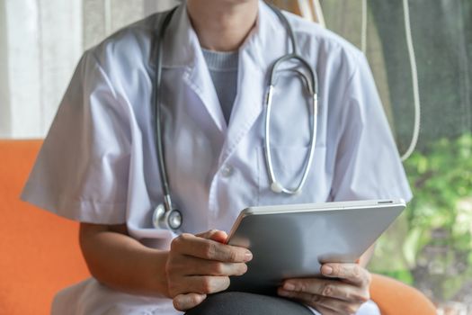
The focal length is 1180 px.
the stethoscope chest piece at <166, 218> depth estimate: 177 cm.
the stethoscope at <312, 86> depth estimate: 182 cm.
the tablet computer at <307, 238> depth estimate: 154 cm.
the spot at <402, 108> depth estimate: 237 cm.
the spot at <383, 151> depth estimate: 186 cm.
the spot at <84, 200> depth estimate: 181 cm.
